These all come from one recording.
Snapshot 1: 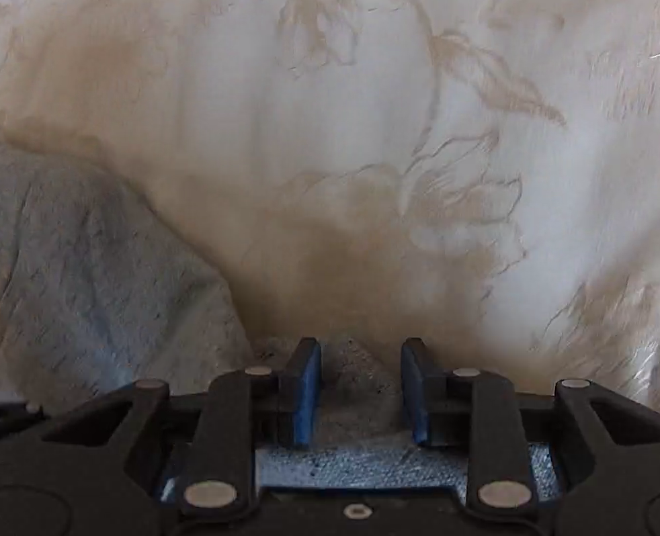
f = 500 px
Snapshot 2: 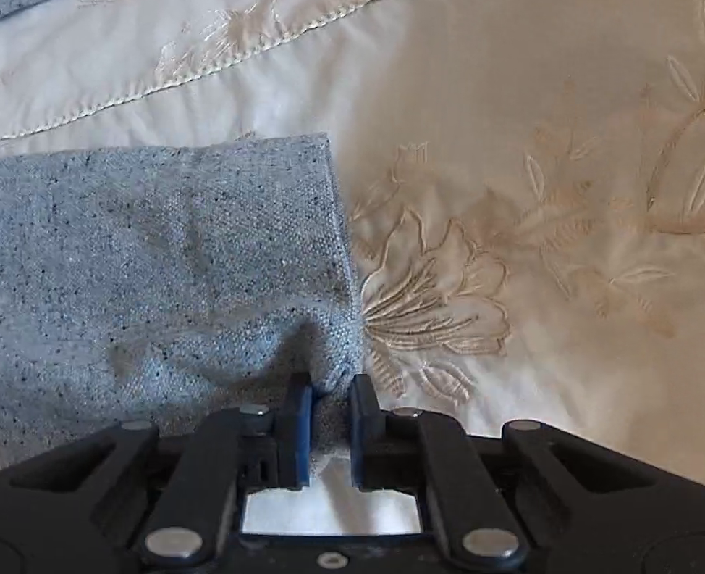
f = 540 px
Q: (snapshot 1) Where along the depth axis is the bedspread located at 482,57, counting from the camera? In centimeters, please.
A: 15.6 centimetres.
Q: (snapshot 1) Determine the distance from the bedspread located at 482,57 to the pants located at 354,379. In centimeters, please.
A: 11.4 centimetres.
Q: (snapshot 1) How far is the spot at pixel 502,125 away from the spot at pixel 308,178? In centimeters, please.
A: 7.1 centimetres.
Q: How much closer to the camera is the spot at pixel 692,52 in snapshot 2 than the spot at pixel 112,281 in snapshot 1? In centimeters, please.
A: 5.2 centimetres.
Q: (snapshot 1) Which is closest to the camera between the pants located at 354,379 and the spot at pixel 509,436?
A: The spot at pixel 509,436.
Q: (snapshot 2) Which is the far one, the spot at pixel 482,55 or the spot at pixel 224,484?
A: The spot at pixel 482,55.
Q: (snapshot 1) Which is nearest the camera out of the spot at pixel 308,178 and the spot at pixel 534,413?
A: The spot at pixel 534,413.
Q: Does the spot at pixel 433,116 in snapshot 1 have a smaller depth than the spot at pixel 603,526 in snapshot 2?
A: No.
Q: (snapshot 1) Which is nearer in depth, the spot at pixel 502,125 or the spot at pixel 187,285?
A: The spot at pixel 502,125.
